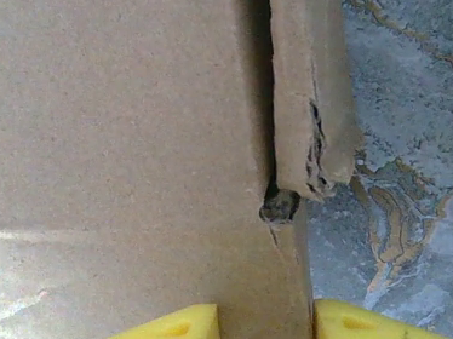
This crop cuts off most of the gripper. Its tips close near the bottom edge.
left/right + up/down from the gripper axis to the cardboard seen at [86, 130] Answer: 3.5 centimeters left / 3.5 centimeters up
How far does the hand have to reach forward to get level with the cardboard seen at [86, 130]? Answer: 1.6 centimeters
